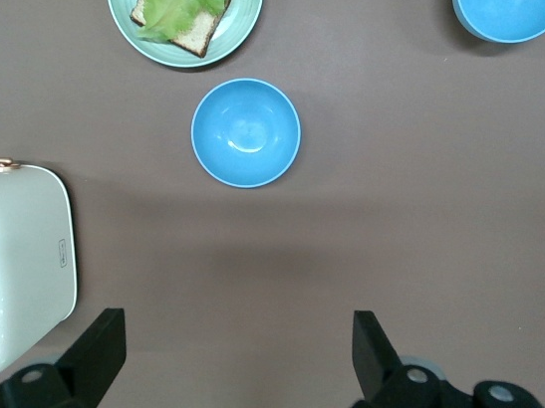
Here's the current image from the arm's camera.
The white toaster located at (8, 234) and the blue bowl located at (245, 124) differ in depth, and the closer of them is the white toaster.
For the blue bowl located at (245, 124), the width is 0.136 metres.
